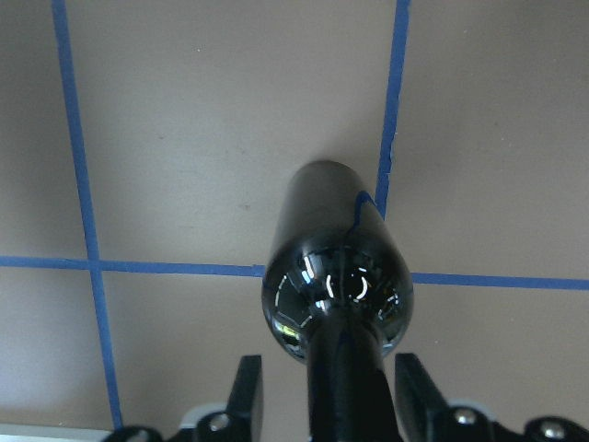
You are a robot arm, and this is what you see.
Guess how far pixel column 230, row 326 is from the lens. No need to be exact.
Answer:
That's 39 cm.
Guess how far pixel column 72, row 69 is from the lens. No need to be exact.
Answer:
That's 31 cm.
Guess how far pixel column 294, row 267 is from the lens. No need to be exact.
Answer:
That's 19 cm.
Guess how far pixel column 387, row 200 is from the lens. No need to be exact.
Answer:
That's 34 cm.
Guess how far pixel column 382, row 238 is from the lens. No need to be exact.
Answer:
That's 20 cm.
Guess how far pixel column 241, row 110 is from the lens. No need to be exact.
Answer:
That's 32 cm.
